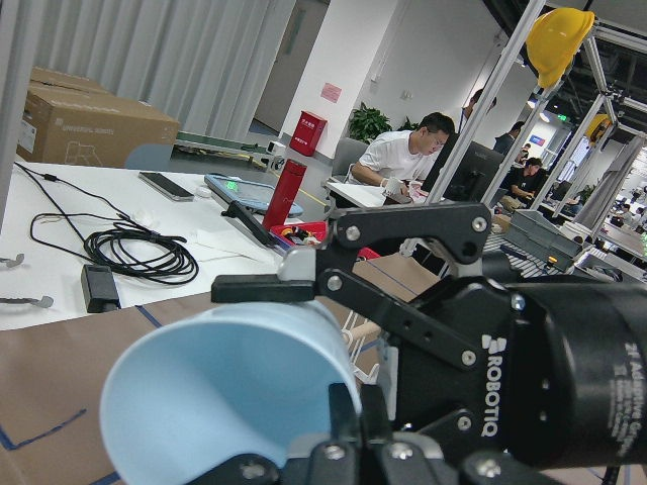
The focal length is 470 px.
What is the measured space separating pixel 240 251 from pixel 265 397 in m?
1.019

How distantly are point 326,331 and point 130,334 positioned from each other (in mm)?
559

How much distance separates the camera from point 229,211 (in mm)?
1378

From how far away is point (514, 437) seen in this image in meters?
0.182

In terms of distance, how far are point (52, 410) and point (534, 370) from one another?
0.499m

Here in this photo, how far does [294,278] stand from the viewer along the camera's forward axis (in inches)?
6.75

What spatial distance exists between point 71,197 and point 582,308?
1.159m

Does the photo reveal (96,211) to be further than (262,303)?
Yes

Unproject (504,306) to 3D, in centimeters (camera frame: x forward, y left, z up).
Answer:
(18.1, -6.9, -2.4)

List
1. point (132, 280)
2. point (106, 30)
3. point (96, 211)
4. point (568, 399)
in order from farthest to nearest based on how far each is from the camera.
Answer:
point (106, 30) → point (96, 211) → point (132, 280) → point (568, 399)

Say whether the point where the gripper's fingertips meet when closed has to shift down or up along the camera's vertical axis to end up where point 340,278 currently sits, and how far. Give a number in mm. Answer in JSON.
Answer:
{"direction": "up", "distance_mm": 45}

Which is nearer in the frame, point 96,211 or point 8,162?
point 8,162

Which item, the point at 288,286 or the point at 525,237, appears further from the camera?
the point at 525,237

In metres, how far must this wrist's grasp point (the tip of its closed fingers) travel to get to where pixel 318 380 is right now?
0.048

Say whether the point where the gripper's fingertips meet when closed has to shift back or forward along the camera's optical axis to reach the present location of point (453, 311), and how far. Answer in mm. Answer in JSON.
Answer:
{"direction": "forward", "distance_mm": 19}

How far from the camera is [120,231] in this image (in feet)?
3.336

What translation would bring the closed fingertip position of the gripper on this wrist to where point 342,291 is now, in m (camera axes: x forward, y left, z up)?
(0.009, 0.007, 0.040)

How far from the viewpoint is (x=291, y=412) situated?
0.205 m

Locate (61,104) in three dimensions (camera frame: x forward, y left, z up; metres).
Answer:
(2.566, 1.452, 0.768)

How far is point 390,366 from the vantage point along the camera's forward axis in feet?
0.583

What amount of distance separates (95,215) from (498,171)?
148.0cm

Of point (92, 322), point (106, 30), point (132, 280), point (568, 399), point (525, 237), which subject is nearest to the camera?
point (568, 399)

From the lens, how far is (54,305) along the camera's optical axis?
747 millimetres

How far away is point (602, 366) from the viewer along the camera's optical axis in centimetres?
16.2

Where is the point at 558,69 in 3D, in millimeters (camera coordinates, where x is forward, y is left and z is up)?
(1651, -820, 619)

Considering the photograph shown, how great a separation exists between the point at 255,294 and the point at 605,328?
0.127 meters

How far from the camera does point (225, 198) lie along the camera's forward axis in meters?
1.438
